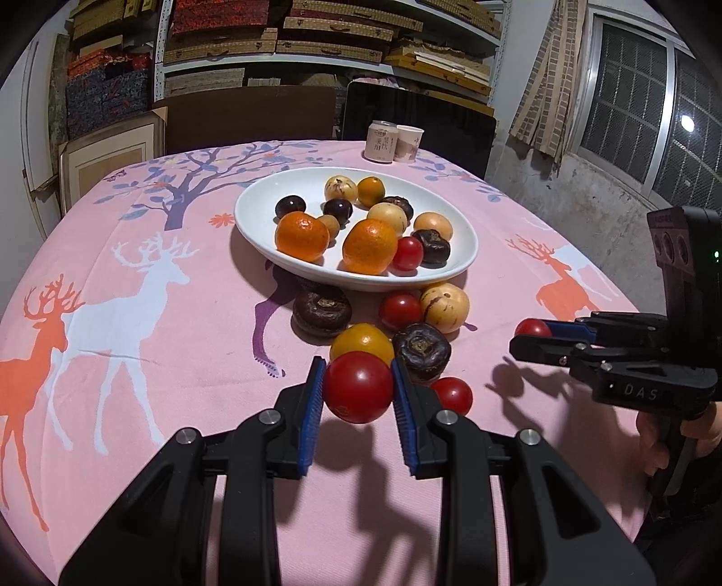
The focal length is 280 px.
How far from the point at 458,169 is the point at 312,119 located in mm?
905

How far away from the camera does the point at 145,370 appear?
14.0cm

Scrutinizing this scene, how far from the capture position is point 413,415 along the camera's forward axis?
8.1 cm

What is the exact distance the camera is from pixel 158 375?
0.462 feet

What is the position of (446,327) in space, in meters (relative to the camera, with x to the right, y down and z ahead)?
(0.066, 0.022, 0.194)

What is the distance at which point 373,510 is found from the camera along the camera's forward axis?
0.11 meters

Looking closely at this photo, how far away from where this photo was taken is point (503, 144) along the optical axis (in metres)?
1.43

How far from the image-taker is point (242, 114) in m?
1.00

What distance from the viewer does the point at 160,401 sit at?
0.13 m

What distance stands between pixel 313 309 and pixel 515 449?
0.15m

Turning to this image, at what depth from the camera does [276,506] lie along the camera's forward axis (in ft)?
0.34

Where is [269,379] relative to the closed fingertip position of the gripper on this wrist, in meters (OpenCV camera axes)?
(-0.054, 0.016, 0.031)

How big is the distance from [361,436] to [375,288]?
10.3 centimetres

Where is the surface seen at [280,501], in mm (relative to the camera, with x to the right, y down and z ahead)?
(-39, 103, 108)

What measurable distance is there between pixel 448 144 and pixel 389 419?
163.3 centimetres

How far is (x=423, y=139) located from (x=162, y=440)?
5.221 feet

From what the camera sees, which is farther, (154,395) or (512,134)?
(512,134)

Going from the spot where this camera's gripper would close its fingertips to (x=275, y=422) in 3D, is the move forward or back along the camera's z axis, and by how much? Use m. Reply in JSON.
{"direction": "back", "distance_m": 0.055}

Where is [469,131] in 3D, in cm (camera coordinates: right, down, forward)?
(67.5, -99.7, 135.3)

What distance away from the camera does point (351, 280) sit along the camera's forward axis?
0.19 metres

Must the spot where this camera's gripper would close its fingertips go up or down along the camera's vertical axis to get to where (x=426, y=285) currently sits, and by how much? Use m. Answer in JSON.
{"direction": "up", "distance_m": 0.044}

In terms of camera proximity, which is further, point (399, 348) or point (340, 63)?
point (340, 63)

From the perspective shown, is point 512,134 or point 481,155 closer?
point 512,134

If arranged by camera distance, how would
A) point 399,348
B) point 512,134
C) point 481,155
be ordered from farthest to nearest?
point 481,155
point 512,134
point 399,348

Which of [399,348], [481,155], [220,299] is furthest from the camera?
[481,155]

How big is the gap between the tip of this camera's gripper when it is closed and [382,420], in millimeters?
47

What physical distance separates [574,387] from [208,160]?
661 mm
